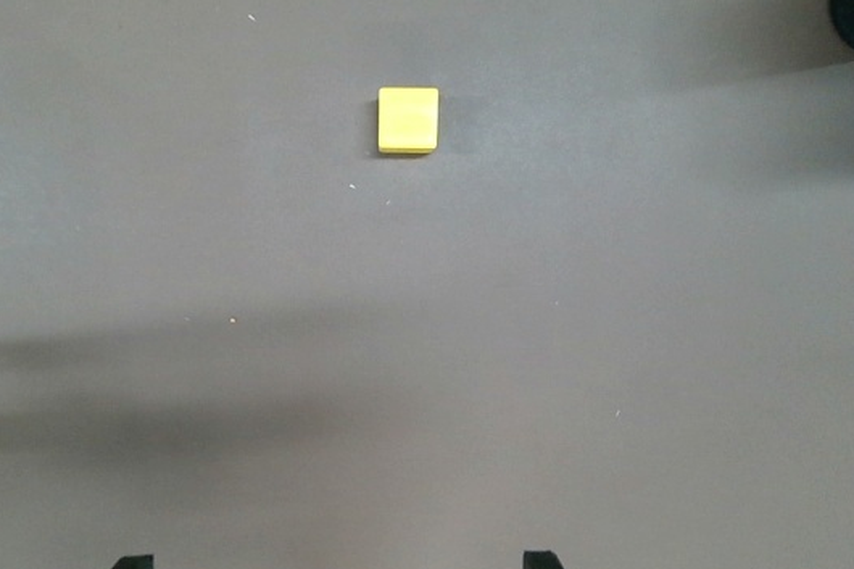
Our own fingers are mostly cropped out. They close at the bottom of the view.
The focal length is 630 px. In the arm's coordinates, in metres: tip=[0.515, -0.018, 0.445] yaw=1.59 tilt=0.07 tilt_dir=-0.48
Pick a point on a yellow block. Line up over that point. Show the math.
Yellow block: pixel (410, 120)
Spot straight below the gripper: (381, 316)
Gap right in the image ≈ 0.028 m
Gap up in the image ≈ 0.174 m
Image right, in the arm's axes = (cos(yaw), sin(yaw)) = (cos(1.59), sin(1.59)) = (-0.019, 1.000)
Image up, in the arm's axes = (-sin(yaw), cos(yaw)) = (-1.000, -0.019)
Move = gap right × image right + gap up × image up = 0.028 × (-0.019, 1.000) + 0.174 × (-1.000, -0.019) = (-0.175, 0.025) m
Goal = tip + move = (0.515, -0.018) + (-0.175, 0.025) = (0.340, 0.007) m
Distance to move = √((-0.175)² + 0.025²) = 0.177 m
Lined up to begin with (within 0.02 m)? 0.177 ≥ 0.02, so no
